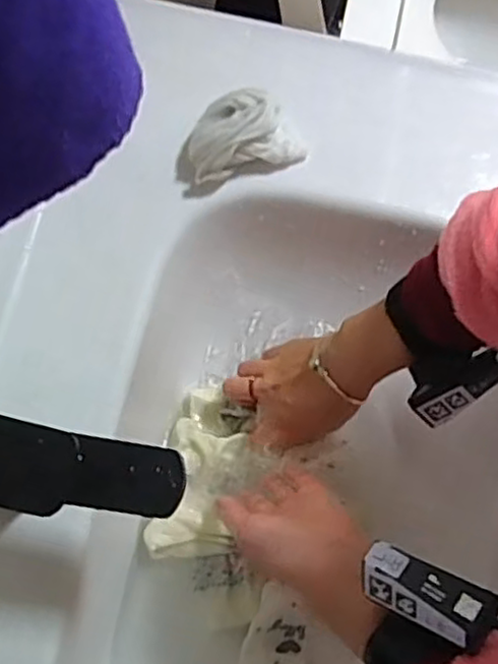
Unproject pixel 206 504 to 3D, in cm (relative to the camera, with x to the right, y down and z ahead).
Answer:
(-3.6, 14.7, 59.3)

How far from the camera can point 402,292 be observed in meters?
0.488

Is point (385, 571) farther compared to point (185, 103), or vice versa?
point (185, 103)

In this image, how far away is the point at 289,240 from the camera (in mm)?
595

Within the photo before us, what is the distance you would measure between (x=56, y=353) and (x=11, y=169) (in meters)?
0.368

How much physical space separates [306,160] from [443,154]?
11.3 centimetres

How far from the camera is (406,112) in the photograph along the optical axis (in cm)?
58.8

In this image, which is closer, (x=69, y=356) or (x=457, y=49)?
(x=69, y=356)

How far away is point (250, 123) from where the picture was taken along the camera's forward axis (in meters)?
0.536

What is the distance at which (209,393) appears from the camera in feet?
2.081

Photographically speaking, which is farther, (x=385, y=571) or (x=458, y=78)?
(x=458, y=78)

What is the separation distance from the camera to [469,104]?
584 mm

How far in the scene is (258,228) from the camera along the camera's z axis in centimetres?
59.1

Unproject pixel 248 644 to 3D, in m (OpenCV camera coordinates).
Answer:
(0.000, 0.255, 0.562)

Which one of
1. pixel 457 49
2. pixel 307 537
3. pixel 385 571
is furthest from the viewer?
pixel 457 49

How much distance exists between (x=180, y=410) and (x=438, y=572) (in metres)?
0.322

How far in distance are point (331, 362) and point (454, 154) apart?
20.3 centimetres

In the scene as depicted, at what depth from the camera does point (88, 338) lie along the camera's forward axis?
547 millimetres

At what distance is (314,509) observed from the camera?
0.494 meters

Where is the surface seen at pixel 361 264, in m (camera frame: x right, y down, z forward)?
(0.095, -0.056, 0.596)

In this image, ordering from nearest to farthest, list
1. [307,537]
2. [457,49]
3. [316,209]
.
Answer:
[307,537] < [316,209] < [457,49]

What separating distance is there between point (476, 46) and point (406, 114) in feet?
2.281

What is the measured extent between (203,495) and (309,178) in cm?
27.7
